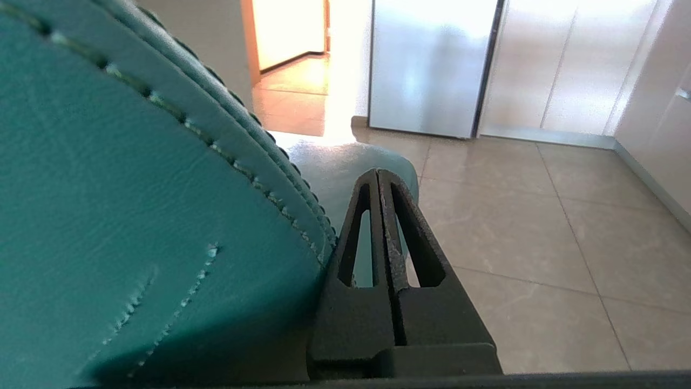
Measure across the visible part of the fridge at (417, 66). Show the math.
Physical size ≈ 65.1 cm
Endpoints: (370, 64), (488, 69)
Size in pixels = √((488 - 370)² + (69 - 64)²) = 118 px
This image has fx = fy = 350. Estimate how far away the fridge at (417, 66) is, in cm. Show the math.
Depth = focal length × physical size / size in pixels = 350 × 65.1 / 118 = 193.1 cm
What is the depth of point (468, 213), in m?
1.443
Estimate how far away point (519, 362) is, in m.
0.863
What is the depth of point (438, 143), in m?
2.055
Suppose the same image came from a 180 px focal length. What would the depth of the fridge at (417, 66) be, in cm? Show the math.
Depth = focal length × physical size / size in pixels = 180 × 65.1 / 118 = 99.3 cm
